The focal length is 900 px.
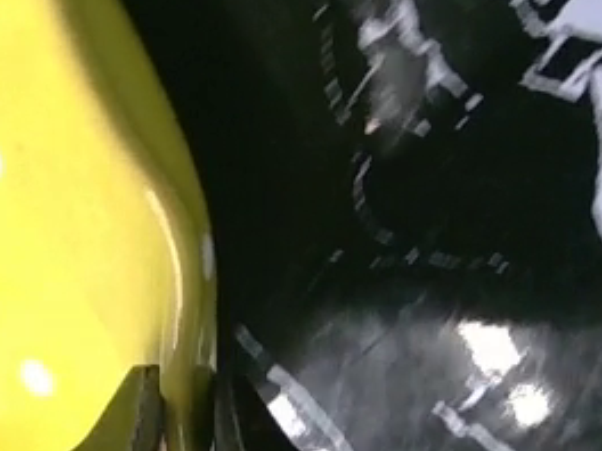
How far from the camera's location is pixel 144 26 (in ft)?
0.49

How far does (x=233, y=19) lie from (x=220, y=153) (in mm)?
23

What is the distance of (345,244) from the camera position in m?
0.15

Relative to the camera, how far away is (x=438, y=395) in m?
0.16

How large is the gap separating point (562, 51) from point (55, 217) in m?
0.09

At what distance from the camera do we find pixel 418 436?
0.16 meters

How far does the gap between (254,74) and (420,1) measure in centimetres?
2.9

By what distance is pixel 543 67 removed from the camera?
0.13m

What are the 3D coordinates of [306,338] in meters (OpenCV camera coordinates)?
(0.001, 0.021, 0.164)

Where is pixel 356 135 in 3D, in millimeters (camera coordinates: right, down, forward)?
(8, -14, 144)

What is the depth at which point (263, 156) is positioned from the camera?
0.497 feet

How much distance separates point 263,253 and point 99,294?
0.03 m

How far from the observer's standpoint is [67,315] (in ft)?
0.54

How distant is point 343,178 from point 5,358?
0.08m

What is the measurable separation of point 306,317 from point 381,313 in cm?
1.4

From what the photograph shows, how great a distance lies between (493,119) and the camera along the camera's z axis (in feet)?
0.44

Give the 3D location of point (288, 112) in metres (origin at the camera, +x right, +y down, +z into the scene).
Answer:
(-0.002, -0.018, 0.147)

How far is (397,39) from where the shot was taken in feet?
0.44
